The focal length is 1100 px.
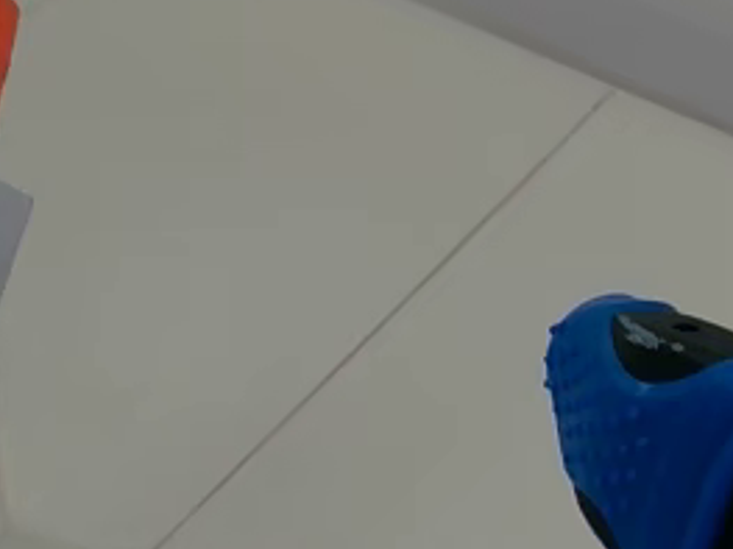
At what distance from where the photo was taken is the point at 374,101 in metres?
0.50

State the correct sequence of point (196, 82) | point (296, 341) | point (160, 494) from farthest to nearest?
point (196, 82) → point (296, 341) → point (160, 494)

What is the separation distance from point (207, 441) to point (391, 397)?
0.221 ft

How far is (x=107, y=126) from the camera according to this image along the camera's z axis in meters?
0.48

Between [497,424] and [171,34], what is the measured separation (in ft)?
0.85

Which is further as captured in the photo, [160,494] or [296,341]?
[296,341]

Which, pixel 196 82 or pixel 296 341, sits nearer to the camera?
pixel 296 341

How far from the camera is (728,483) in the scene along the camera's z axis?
9.2 cm

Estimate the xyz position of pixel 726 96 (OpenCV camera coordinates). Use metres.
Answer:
(0.202, -0.101, 0.657)

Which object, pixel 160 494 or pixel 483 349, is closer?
pixel 160 494

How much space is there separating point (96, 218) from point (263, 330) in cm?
9.0

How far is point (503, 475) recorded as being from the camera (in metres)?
0.37

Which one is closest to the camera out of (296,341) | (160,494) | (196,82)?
(160,494)

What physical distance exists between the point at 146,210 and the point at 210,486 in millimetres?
135

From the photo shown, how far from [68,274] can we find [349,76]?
17.2 cm

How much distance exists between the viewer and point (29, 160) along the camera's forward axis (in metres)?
0.46

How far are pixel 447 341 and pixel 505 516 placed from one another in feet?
0.24

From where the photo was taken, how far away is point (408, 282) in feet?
1.41

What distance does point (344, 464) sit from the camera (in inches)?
14.56

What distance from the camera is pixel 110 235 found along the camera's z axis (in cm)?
43.3

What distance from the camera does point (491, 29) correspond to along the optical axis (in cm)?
71.8

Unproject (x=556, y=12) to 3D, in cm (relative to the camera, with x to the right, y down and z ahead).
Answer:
(11.2, -15.8, 68.7)

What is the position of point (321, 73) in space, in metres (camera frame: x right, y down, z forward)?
(-0.022, -0.094, 0.515)
